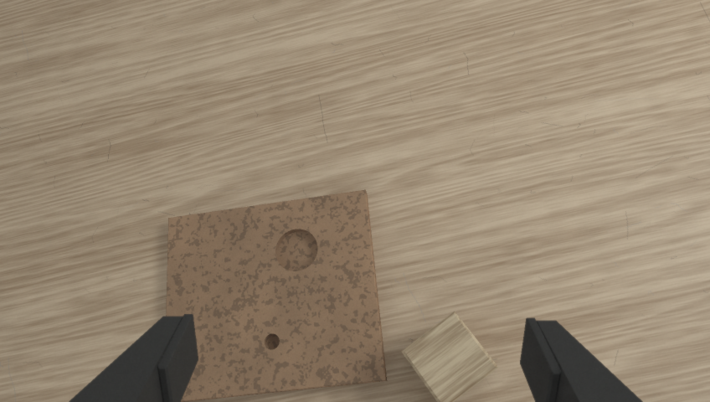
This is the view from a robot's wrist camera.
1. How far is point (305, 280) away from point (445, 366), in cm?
10.3
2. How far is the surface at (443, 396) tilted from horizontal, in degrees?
1
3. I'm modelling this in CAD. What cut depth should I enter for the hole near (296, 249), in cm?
0.6
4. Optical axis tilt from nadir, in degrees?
22
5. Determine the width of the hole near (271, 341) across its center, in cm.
0.9
